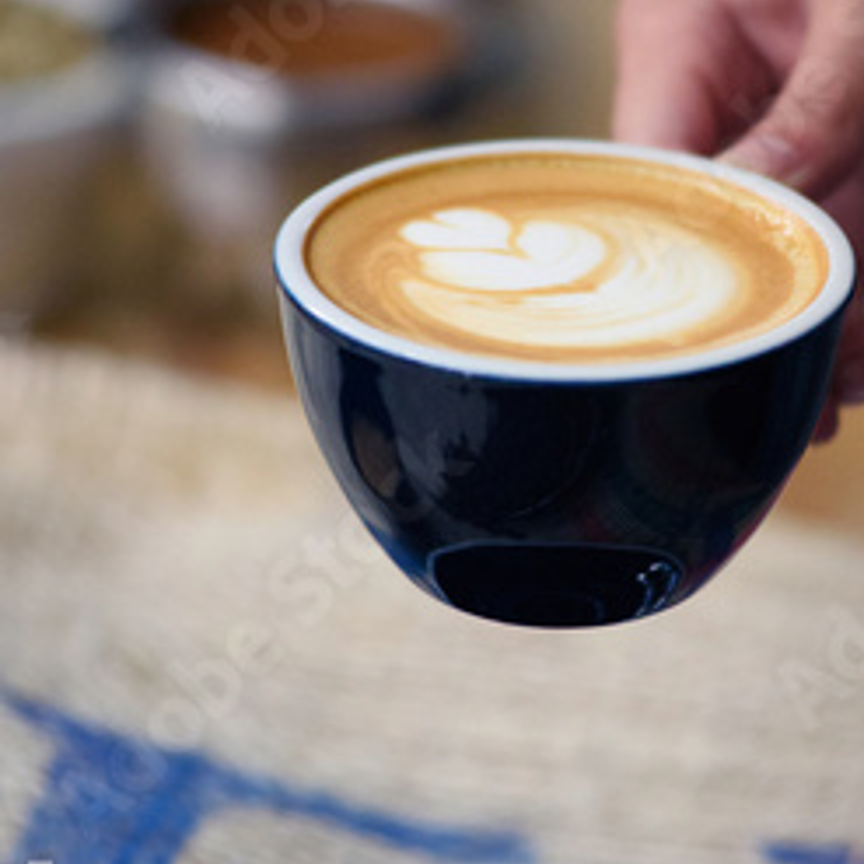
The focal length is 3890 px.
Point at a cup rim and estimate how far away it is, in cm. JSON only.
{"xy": [561, 369], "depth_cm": 61.4}
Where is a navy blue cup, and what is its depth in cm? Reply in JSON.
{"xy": [557, 435], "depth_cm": 61.6}
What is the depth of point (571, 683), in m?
0.85
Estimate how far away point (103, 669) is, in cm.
83.5
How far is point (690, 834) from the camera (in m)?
0.80
